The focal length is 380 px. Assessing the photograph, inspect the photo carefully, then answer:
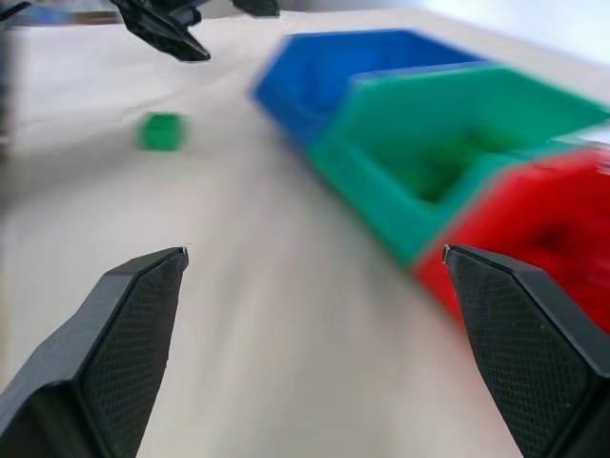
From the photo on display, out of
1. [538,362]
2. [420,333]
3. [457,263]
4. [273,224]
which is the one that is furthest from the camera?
[273,224]

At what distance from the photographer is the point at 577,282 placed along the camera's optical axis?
0.174 metres

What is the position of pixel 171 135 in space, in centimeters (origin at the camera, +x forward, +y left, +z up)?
(30.5, 10.5, 7.6)

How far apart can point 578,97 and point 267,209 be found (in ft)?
0.743

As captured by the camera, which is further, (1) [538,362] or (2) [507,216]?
(2) [507,216]

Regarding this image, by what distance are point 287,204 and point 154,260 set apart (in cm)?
18.9

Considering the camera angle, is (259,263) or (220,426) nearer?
(220,426)

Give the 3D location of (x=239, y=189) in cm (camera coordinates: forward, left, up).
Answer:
(28.1, 4.5, 2.9)

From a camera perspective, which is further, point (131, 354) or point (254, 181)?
point (254, 181)

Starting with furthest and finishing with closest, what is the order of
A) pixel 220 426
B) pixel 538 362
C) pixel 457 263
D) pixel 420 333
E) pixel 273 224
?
pixel 273 224
pixel 420 333
pixel 220 426
pixel 457 263
pixel 538 362

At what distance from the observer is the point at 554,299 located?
2.68 inches

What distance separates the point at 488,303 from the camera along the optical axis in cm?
8.2

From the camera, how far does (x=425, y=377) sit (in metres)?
0.175

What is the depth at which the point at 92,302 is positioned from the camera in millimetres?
67

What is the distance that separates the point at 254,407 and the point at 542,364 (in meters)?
0.127

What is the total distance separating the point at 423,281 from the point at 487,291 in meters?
0.114

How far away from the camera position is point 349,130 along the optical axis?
253 millimetres

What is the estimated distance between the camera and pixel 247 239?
0.240 m

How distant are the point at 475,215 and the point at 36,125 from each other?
363 millimetres

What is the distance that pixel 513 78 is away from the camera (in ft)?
0.946

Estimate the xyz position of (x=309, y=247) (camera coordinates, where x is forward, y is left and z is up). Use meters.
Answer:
(0.237, -0.006, -0.012)

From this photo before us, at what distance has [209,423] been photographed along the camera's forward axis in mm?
155

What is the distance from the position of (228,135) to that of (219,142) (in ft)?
0.047
